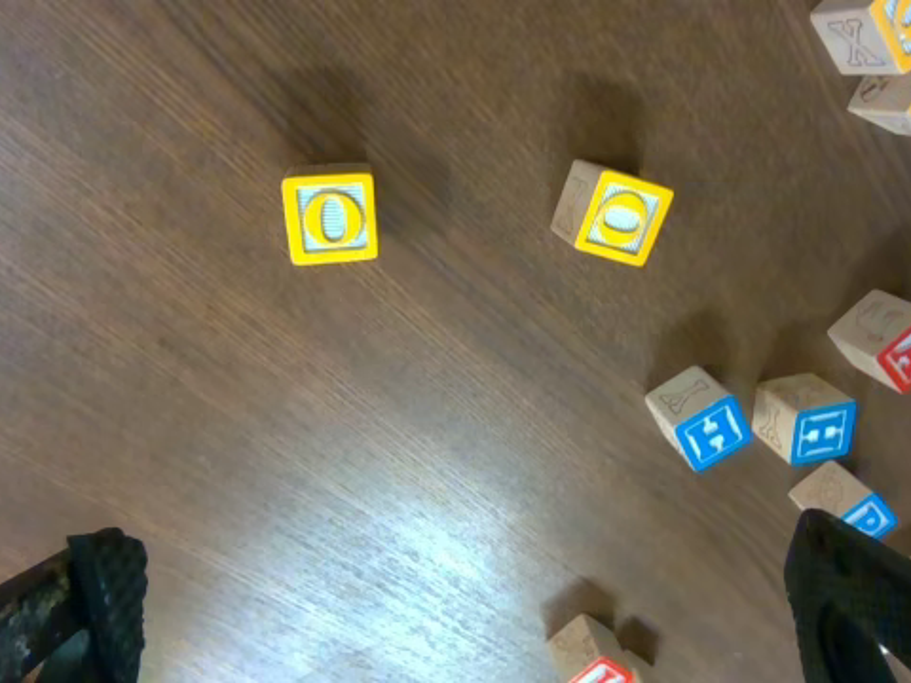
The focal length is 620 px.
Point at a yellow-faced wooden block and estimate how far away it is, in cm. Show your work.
Position in the image: (325, 190)
Opposite edges: (325, 165), (334, 263)
Apparent size = sqrt((334 - 325)**2 + (263 - 165)**2) = 98 px
Physical size ~ 3.3 cm
Distance = focal length * physical size / apparent size = 620 * 3.3 / 98 = 20.9 cm
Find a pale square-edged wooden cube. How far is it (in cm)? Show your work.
Position in the image: (801, 408)
Opposite edges: (803, 374), (803, 463)
Apparent size = 463 - 374 = 89 px
Physical size ~ 4.3 cm
Distance = focal length * physical size / apparent size = 620 * 4.3 / 89 = 30.0 cm
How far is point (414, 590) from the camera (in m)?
0.324
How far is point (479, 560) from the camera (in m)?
0.323
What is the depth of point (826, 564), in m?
0.078
